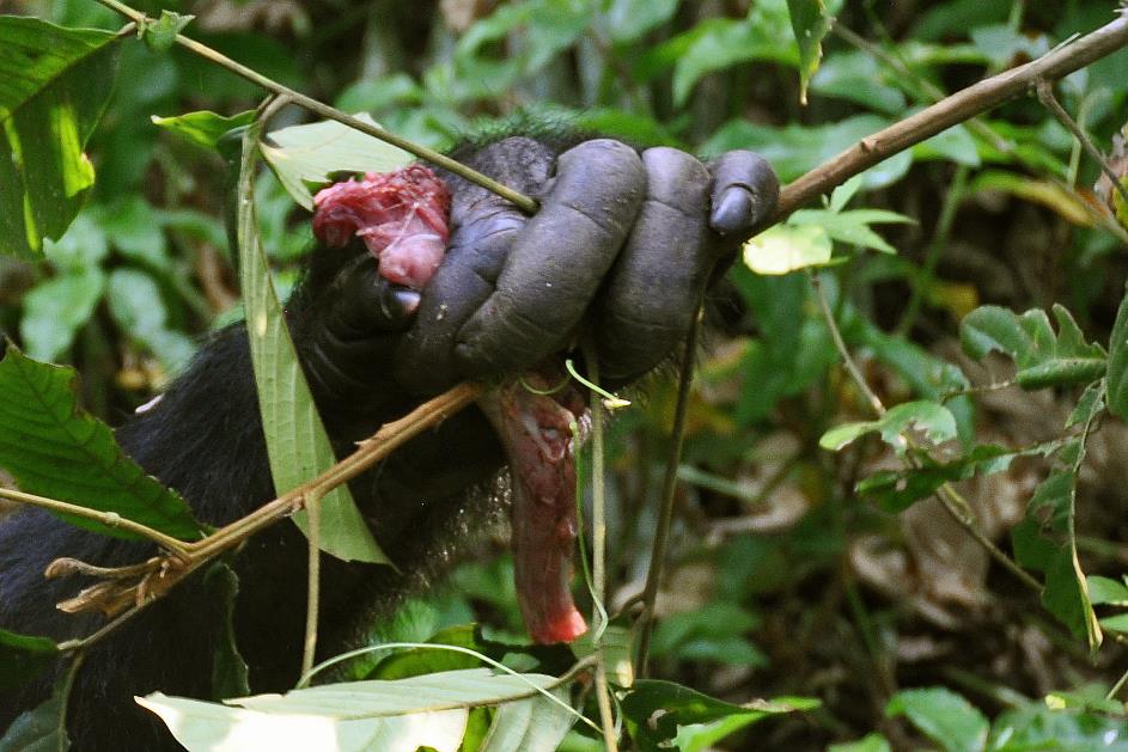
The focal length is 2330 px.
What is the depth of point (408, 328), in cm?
74.0
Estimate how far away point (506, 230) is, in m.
0.728
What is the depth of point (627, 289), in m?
0.708
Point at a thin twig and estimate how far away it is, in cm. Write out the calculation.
Location: (599, 560)
Opposite edges: (592, 348), (610, 750)
Size in pixels = sqrt((610 - 592)**2 + (750 - 348)**2) = 402 px
Real size ~ 11.5 cm
Distance = focal length * real size / size in pixels = 2330 * 11.5 / 402 = 66.7 cm
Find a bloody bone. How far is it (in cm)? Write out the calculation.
Location: (511, 405)
Opposite edges: (375, 176), (586, 628)
Size in pixels = sqrt((586 - 375)**2 + (628 - 176)**2) = 499 px
Real size ~ 15.5 cm
Distance = focal length * real size / size in pixels = 2330 * 15.5 / 499 = 72.4 cm
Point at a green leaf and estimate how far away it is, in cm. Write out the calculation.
Location: (292, 396)
Opposite edges: (249, 130), (339, 557)
Size in pixels = sqrt((339 - 249)**2 + (557 - 130)**2) = 436 px
Real size ~ 12.9 cm
Distance = focal length * real size / size in pixels = 2330 * 12.9 / 436 = 68.9 cm
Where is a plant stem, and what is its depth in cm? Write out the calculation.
Location: (668, 494)
Opposite edges: (639, 673), (700, 304)
Size in pixels = sqrt((700 - 639)**2 + (673 - 304)**2) = 374 px
Real size ~ 11.7 cm
Distance = focal length * real size / size in pixels = 2330 * 11.7 / 374 = 72.9 cm
